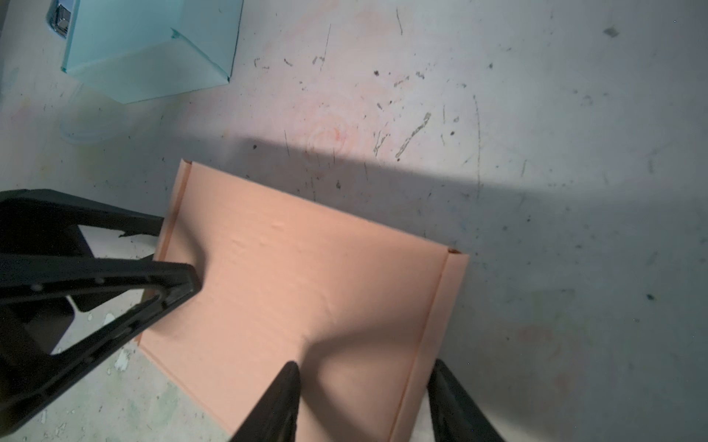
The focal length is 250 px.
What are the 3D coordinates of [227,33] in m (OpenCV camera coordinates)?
(-0.100, -0.139, 0.188)

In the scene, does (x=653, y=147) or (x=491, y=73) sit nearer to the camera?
(x=653, y=147)

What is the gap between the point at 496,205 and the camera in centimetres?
11.9

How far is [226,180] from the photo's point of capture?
0.408 feet

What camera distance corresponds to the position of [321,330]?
96 millimetres

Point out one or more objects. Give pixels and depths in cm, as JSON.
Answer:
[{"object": "light blue box", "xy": [153, 50], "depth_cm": 17.1}, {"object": "lid", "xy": [306, 275], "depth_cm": 10.0}]

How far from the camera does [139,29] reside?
17.3cm

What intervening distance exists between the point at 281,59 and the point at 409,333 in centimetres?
19.0

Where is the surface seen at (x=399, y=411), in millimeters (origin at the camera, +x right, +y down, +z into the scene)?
(13, 56, 82)

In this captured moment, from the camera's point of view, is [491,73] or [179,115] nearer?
[491,73]

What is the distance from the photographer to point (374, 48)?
6.02 inches

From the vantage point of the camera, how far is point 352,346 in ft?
0.295

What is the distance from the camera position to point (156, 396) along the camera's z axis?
0.614ft

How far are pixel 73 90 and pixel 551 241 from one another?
0.490m

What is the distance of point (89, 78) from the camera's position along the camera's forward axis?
8.51 inches

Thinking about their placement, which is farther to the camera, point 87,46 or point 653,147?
point 87,46

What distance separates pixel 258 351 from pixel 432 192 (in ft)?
0.355

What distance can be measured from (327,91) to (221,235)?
0.349 feet
